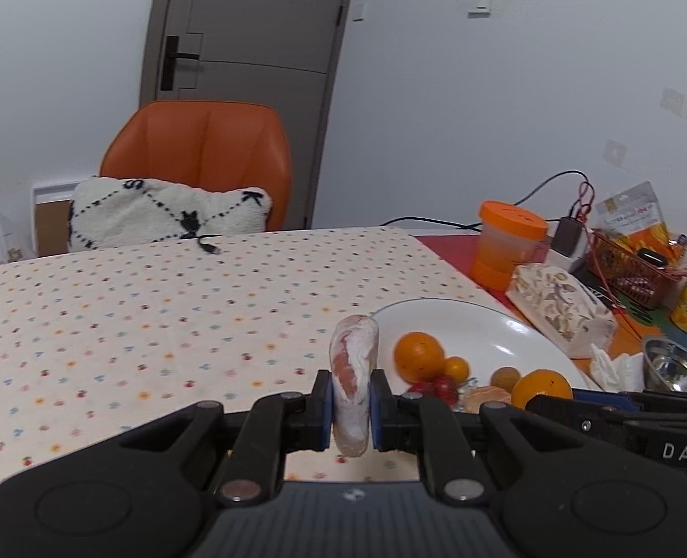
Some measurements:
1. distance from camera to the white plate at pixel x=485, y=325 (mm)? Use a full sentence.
The z-distance from the camera to the white plate at pixel x=485, y=325 is 355 mm.
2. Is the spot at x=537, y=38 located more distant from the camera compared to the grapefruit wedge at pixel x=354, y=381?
Yes
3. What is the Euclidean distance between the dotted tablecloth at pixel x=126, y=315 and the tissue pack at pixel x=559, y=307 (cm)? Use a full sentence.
The dotted tablecloth at pixel x=126, y=315 and the tissue pack at pixel x=559, y=307 sit about 45.8 cm from each other.
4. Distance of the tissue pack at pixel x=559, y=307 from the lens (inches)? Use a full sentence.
The depth of the tissue pack at pixel x=559, y=307 is 15.2 in.
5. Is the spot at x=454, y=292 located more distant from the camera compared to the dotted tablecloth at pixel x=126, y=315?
Yes
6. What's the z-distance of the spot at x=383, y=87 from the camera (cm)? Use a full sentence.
The distance between the lens and the spot at x=383, y=87 is 136.6 cm.
